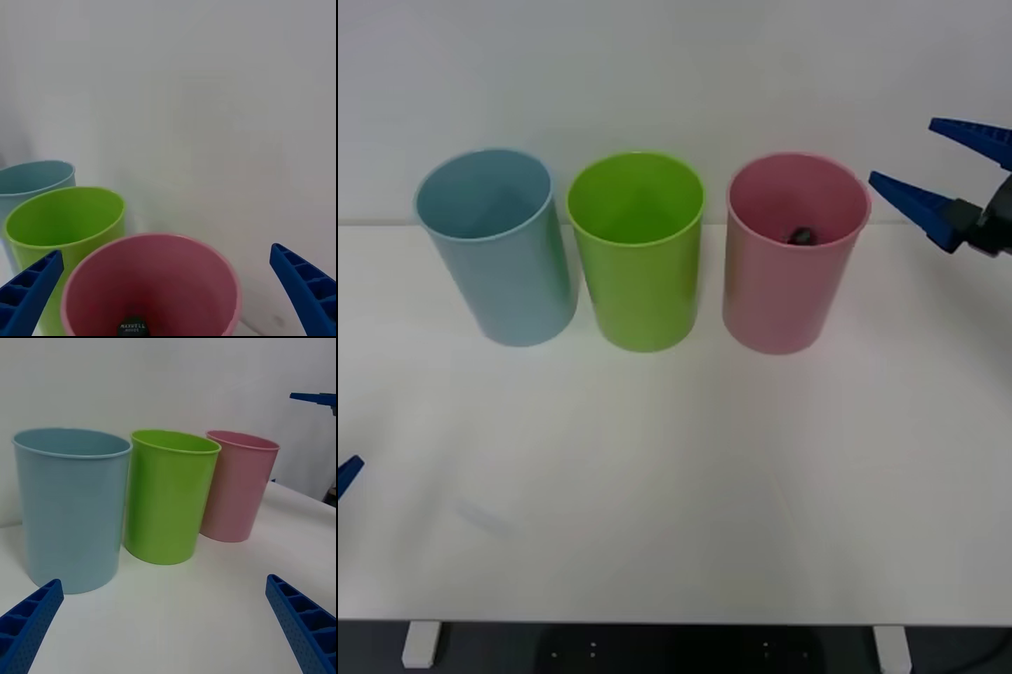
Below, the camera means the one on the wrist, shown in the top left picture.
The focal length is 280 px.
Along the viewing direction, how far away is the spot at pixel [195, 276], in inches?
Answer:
12.6
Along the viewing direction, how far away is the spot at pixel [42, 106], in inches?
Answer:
33.3
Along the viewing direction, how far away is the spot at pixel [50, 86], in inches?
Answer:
30.2
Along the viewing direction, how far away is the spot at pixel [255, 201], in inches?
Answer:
15.2
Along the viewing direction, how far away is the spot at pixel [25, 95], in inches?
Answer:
36.5
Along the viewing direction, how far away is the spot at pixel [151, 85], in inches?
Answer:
18.5
